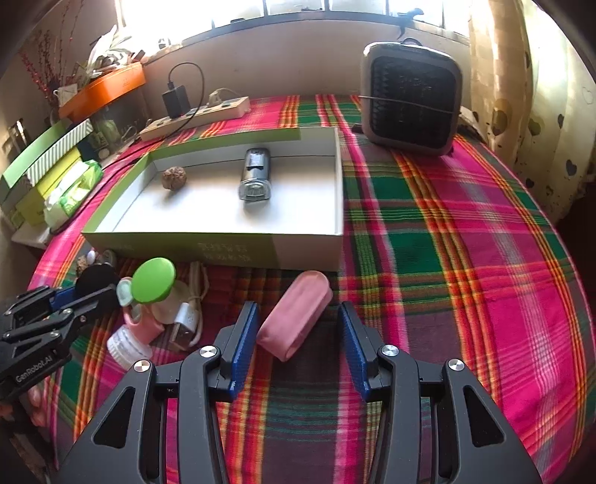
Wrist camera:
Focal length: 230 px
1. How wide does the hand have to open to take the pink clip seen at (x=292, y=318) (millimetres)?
It's about 21 mm across.
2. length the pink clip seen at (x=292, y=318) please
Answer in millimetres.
It measures roughly 48 mm.
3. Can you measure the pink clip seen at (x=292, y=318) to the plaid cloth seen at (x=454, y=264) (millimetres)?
That's roughly 120 mm.
